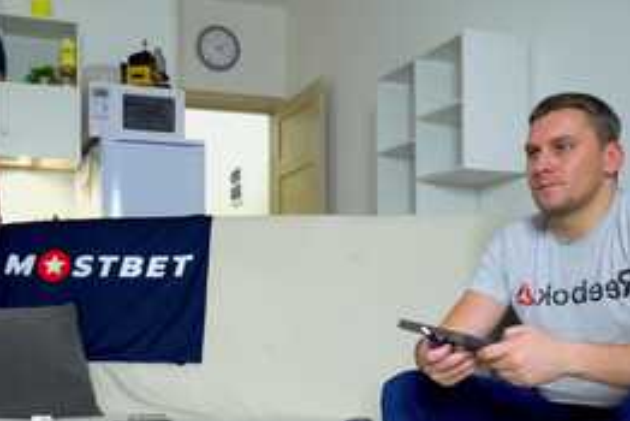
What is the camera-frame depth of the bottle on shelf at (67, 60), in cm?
415.2
